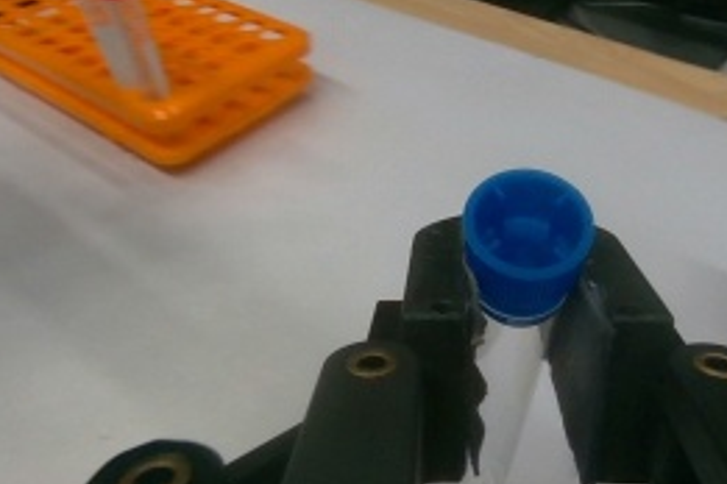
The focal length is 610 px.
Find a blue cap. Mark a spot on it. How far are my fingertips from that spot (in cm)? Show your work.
Where the fingertips would meet: at (498, 274), depth ≈ 11.2 cm
Blue cap: at (527, 212), depth ≈ 8.4 cm
Ahead = object depth − fingertip depth = 8.4 − 11.2 = -2.8 cm
Right of the fingertips ≈ 0.2 cm
Down from the fingertips ≈ -1.0 cm
Straight-line distance = √(ahead² + right² + down²) = √((-2.8)² + 0.2² + (-1.0)²) = 3.0 cm
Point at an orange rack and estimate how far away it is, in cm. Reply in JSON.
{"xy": [232, 51], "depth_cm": 37.6}
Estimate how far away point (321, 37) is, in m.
0.49
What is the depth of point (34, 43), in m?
0.38
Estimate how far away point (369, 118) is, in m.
0.40
